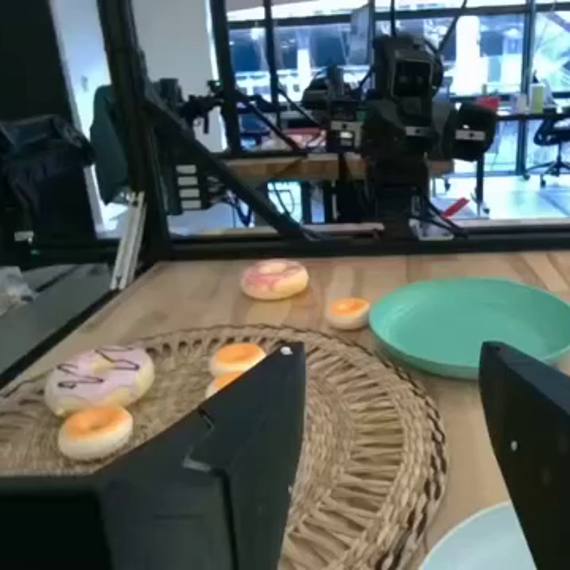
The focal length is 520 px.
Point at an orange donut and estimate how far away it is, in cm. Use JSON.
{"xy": [94, 434], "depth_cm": 34.6}
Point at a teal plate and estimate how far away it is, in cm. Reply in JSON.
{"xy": [436, 319], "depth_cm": 54.2}
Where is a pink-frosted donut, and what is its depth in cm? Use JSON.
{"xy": [105, 379], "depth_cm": 39.4}
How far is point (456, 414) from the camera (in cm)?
39.2
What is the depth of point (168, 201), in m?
0.81
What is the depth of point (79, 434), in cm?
34.6
